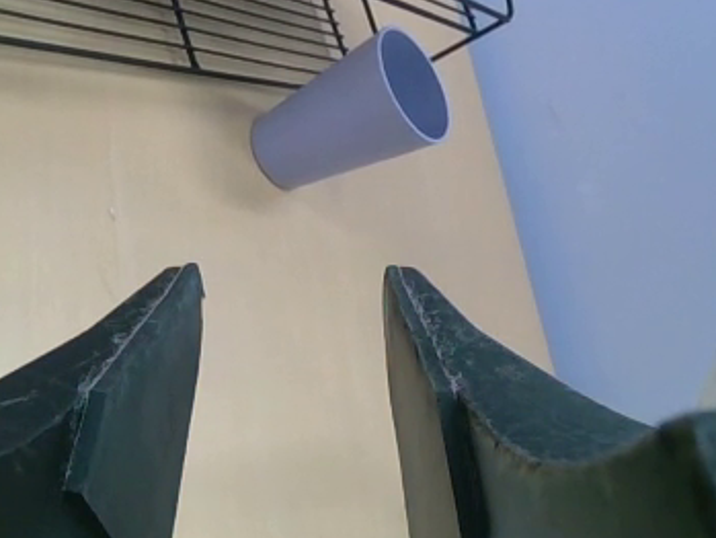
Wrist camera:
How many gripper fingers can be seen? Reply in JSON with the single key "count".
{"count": 2}
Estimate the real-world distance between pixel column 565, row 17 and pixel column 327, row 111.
57.0 cm
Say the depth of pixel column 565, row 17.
98.7 cm
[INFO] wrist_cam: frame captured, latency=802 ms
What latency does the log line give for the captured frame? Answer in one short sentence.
The log line gives a latency of 802 ms.
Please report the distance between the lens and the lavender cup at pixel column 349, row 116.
52.8 cm
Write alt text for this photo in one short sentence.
A robot gripper reaches over a pale surface towards an empty cup beside a wire rack.
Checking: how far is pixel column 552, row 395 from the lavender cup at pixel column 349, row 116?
45.5 cm
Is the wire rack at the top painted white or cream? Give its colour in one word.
Black
